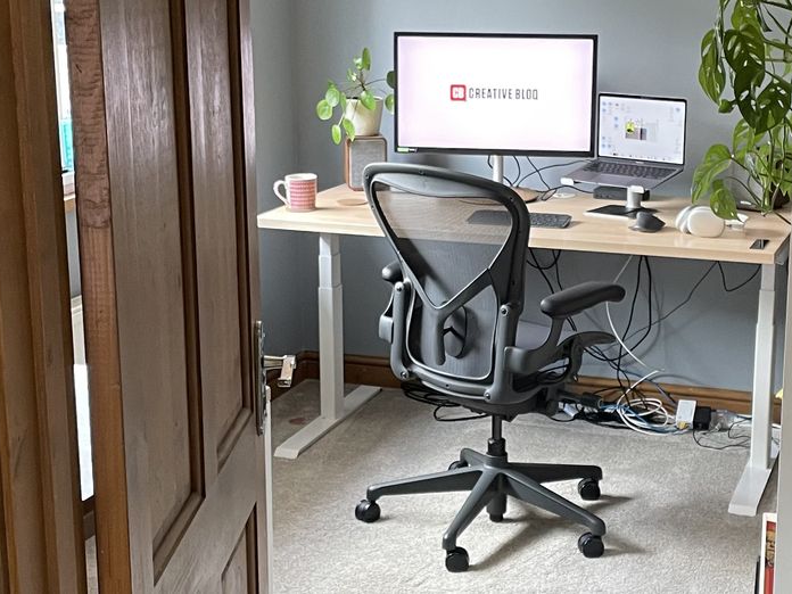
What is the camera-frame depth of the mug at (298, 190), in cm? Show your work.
Edges: (272, 191), (317, 191)
Physical size parallel to the image plane: about 13.1 cm
Size in pixels = 317 - 272 = 45 px
Focal length: about 1350 px
Distance from the camera = focal length * physical size / size in pixels = 1350 * 13.1 / 45 = 393.0 cm
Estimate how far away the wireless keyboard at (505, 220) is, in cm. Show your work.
Edges: (469, 215), (571, 223)
Physical size parallel to the image plane: about 22.7 cm
Size in pixels = sqrt((571 - 469)^2 + (223 - 215)^2) = 102 px
Distance from the camera = focal length * physical size / size in pixels = 1350 * 22.7 / 102 = 300.4 cm
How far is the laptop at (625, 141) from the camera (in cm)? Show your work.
Edges: (570, 172), (681, 172)
Physical size parallel to the image plane: about 32.2 cm
Size in pixels = 681 - 570 = 111 px
Distance from the camera = focal length * physical size / size in pixels = 1350 * 32.2 / 111 = 391.6 cm
